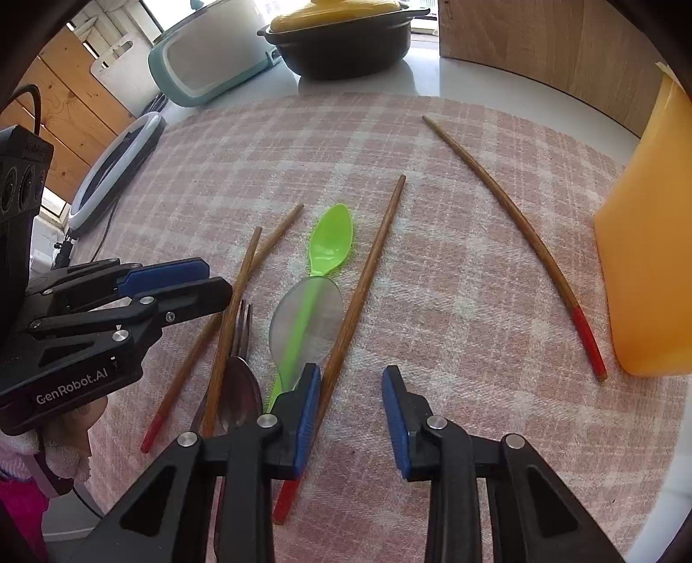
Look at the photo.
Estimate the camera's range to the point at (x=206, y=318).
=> 6.2 in
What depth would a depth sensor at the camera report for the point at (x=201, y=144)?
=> 8.9 in
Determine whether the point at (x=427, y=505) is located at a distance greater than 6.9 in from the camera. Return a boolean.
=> False
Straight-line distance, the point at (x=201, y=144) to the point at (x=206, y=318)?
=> 8.3 in
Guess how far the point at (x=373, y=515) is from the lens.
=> 4.2 in
